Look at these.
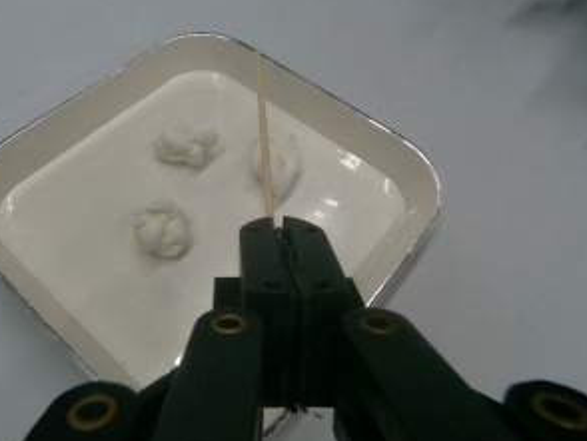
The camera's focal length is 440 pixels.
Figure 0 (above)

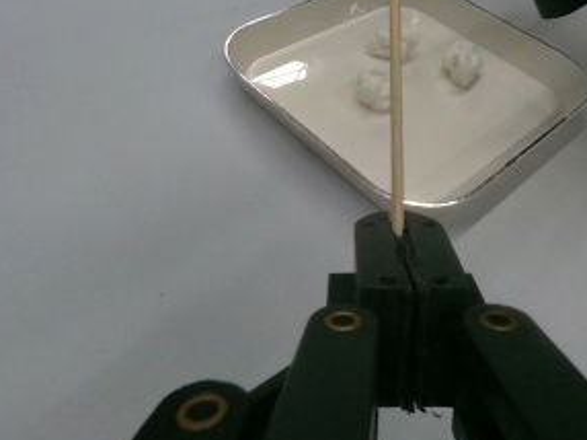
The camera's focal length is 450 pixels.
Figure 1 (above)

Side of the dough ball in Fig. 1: right.
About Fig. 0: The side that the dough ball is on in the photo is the left.
